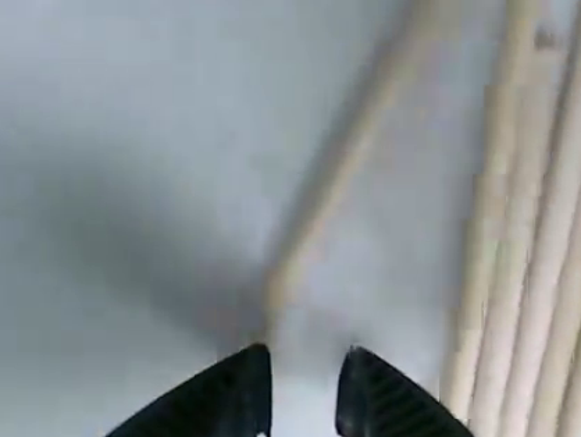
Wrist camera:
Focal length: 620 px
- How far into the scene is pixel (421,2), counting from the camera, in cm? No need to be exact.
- Around 13cm.
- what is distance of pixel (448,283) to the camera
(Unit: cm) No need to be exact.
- About 15cm from the camera.
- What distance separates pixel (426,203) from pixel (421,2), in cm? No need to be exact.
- They're about 4cm apart.
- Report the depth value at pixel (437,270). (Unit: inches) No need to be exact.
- 6in or so.
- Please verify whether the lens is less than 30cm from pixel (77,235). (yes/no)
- Yes.
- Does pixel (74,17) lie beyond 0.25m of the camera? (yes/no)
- No.
